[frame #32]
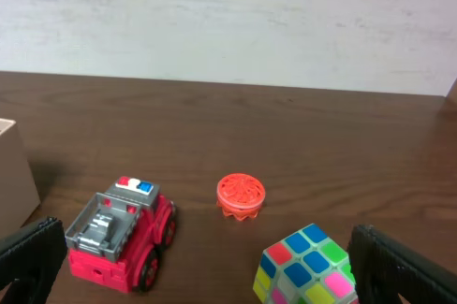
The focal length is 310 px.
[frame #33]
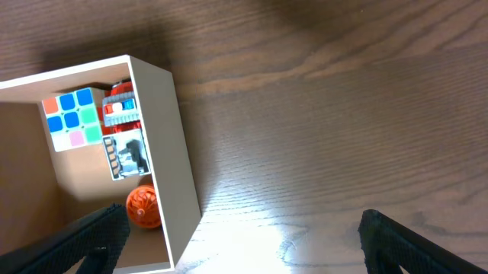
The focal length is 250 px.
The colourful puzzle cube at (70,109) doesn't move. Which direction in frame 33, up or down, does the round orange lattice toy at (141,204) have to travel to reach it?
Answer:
up
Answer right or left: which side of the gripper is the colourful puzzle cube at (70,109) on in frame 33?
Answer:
left
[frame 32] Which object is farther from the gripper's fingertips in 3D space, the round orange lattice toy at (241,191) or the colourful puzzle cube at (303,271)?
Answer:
round orange lattice toy
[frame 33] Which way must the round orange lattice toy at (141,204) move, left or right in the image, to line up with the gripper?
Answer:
right
